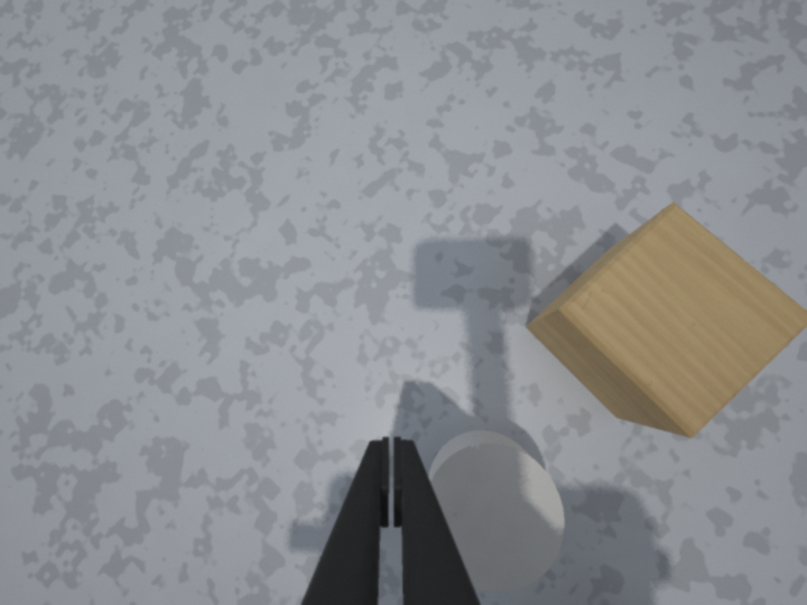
Operator: In this image, how far are the gripper's fingertips from the cube?
A) 34.2 centimetres
B) 16.9 centimetres
C) 69.3 centimetres
D) 8.3 centimetres
Robot: D) 8.3 centimetres
Operator: I'm aiming for the cap: left or right from here?
A) right
B) left
Robot: A) right
Operator: Which horizontal and vertical shift centers the end effector on the surface at <673, 104>?
A) left 12.3 centimetres; down 8.7 centimetres
B) right 12.3 centimetres; down 8.7 centimetres
C) left 12.3 centimetres; up 8.7 centimetres
D) right 12.3 centimetres; up 8.7 centimetres
Robot: D) right 12.3 centimetres; up 8.7 centimetres
Operator: Left of the end effector or right of it, where's the surface at <25, 459>?
A) left
B) right
Robot: A) left
Operator: To get my fingers lined up with the surface at <416, 382>, which way and how far do I move sideways?
Robot: right 1.0 centimetres
